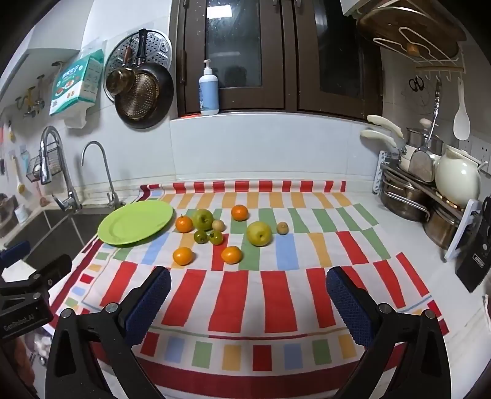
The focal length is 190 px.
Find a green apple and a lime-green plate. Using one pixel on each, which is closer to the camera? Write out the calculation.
Green apple: pixel (260, 233), depth ≈ 35.2 cm
Lime-green plate: pixel (137, 220), depth ≈ 44.9 cm
Compare the depths: 35.2 < 44.9
Closer: green apple
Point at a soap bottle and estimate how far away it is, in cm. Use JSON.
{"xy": [208, 82], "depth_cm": 45.9}
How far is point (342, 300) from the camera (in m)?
0.081
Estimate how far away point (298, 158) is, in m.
0.573
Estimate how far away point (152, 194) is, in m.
0.610
